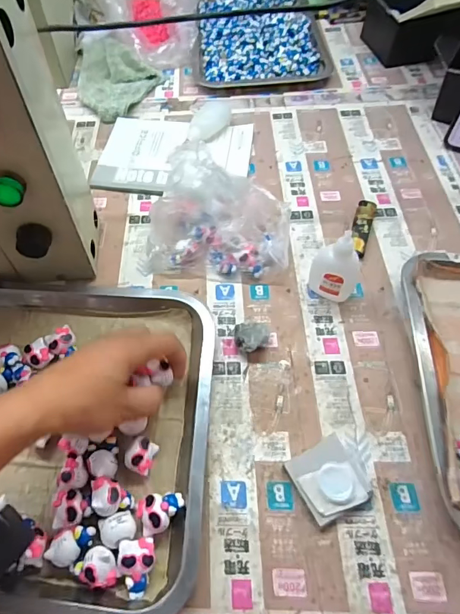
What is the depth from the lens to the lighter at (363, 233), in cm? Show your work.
Opposite edges: (373, 202), (357, 256)
True size parallel to the image plane ≈ 6.5 cm
Size in the image = √((373 - 357)² + (256 - 202)²) = 56 px
Focal length ≈ 430 px
Depth = focal length · true size / size in the image = 430 · 6.5 / 56 = 49.9 cm
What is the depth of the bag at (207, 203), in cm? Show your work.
Opposite edges: (150, 216), (288, 216)
True size parallel to the image plane ≈ 14.9 cm
Size in the image = 288 - 150 = 138 px
Depth = focal length · true size / size in the image = 430 · 14.9 / 138 = 46.4 cm
